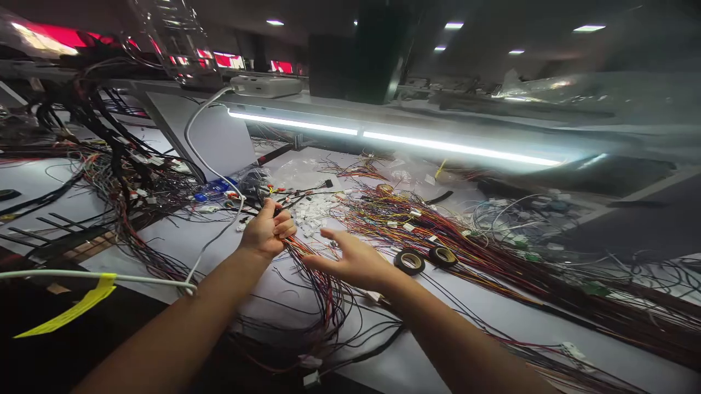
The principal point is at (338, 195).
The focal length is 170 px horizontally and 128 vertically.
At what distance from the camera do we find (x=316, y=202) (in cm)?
54.6

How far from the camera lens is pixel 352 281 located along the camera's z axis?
21.3 cm

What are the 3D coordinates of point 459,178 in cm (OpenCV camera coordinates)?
(48.6, -9.3, 69.8)

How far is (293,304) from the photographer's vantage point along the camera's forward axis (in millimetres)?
309

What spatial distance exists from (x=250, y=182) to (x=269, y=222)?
0.273 metres

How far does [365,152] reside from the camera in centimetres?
89.3

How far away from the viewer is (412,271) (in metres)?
0.372

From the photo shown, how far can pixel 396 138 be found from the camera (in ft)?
0.967

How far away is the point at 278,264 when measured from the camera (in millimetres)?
369

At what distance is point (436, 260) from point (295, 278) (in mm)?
318

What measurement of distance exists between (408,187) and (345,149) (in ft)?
1.548

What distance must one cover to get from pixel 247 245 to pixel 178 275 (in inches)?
8.62

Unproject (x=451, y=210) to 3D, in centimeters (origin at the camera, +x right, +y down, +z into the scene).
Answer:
(35.1, 6.2, 53.9)

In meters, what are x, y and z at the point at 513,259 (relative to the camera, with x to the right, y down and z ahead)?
(0.419, 0.204, 0.414)

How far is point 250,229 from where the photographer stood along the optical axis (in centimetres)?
27.4

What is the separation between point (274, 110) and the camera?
0.305m

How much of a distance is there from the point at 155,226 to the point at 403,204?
0.675m
